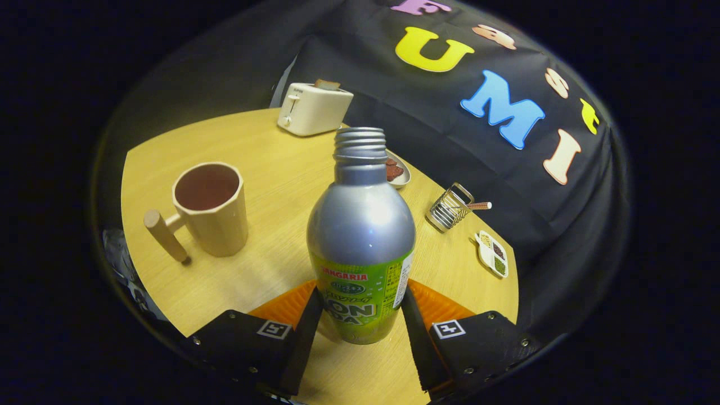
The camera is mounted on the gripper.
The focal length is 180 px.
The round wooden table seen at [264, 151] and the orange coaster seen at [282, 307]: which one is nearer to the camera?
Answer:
the orange coaster
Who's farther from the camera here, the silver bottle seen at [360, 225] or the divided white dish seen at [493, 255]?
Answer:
the divided white dish
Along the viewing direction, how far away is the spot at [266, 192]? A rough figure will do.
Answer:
about 304 millimetres
